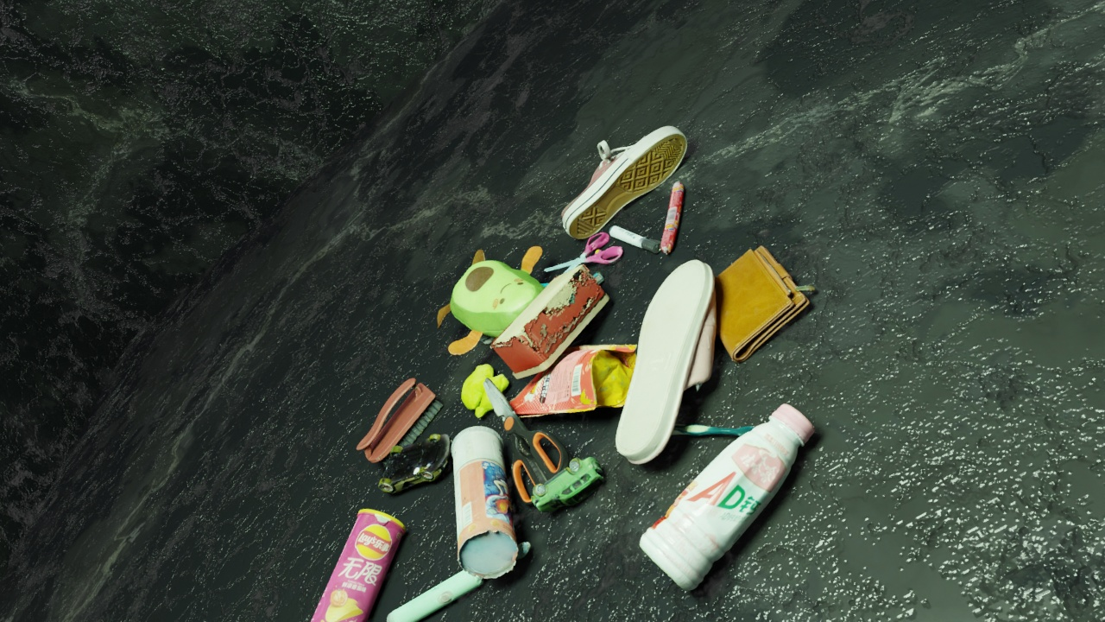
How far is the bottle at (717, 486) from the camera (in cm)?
75.5
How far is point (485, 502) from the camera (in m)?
0.942
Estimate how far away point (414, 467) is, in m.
1.154
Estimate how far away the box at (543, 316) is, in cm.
110.1
